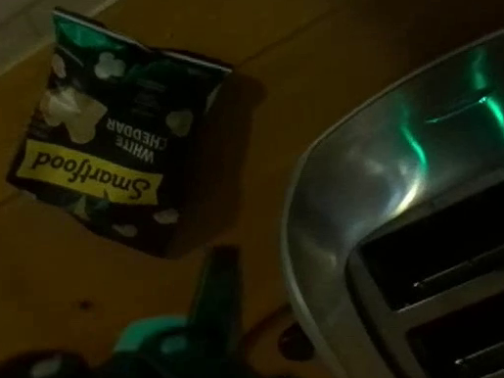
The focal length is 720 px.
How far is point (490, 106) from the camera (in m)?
0.339
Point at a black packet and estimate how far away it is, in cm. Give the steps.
Pixel: (127, 98)
Endpoints: (81, 221), (141, 44)
Size in pixels = √((141 - 81)² + (221 - 44)²) = 187 px
Actual size ≈ 13.5 cm
Distance from the camera = focal length × actual size / size in pixels = 720 × 13.5 / 187 = 52.0 cm
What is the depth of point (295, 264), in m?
0.382
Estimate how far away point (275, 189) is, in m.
0.533
